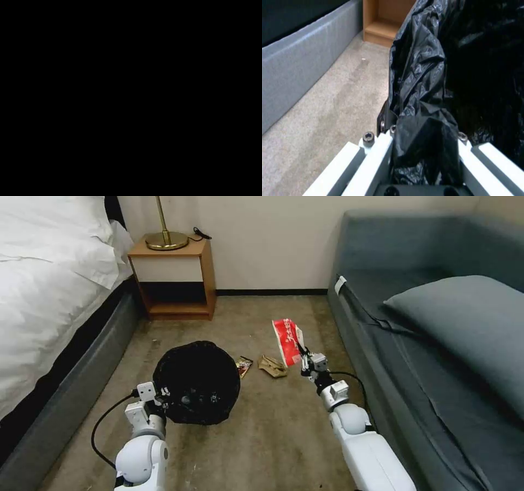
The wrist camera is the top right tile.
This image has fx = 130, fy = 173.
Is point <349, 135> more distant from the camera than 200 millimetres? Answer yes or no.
Yes.
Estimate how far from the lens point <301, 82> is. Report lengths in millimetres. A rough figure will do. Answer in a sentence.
I'd estimate 536 millimetres.
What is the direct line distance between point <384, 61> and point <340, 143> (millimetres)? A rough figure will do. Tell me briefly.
approx 492 millimetres
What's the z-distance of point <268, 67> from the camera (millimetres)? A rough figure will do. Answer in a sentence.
Its depth is about 406 millimetres.
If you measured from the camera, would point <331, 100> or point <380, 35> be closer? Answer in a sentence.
I'd say point <331, 100>.
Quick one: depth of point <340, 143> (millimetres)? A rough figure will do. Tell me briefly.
457 millimetres.
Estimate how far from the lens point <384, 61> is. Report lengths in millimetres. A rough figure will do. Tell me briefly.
Depth: 831 millimetres.
